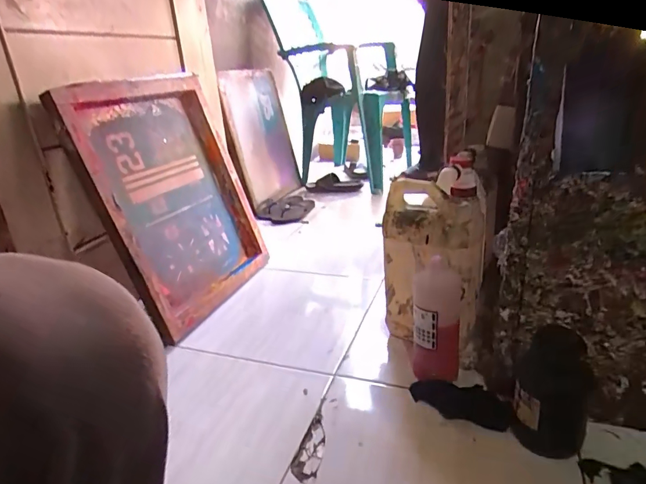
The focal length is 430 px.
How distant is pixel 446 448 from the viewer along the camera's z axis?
2.168 ft

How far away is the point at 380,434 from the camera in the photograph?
695mm

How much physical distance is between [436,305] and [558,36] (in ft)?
1.490

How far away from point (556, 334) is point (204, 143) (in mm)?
1029

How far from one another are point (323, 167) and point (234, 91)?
1025 millimetres

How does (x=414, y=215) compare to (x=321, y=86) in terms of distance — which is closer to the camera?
(x=414, y=215)

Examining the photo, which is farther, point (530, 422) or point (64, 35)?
point (64, 35)

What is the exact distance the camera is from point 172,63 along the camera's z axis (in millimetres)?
1317

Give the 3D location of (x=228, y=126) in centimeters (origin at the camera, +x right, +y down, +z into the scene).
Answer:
(-39.8, -48.7, 183.5)

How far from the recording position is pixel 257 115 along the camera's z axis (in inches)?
77.10

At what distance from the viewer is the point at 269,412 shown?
78.5 centimetres

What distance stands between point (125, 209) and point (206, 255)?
0.967 ft

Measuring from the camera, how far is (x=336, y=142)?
9.376ft

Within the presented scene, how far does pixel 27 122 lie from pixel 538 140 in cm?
92.2

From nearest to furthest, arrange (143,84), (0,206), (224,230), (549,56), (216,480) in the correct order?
(549,56) → (216,480) → (0,206) → (143,84) → (224,230)

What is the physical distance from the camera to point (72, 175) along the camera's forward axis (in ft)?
2.959

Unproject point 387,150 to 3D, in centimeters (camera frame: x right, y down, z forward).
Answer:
(34.7, -49.5, 235.3)

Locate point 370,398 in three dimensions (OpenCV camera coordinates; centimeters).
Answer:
(8.5, 28.3, 78.5)

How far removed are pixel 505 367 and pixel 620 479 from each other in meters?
0.199

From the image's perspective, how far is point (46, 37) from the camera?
36.04 inches

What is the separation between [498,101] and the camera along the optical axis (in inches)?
43.36

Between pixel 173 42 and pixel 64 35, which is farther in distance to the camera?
pixel 173 42

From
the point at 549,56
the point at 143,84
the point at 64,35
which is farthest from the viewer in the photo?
the point at 143,84
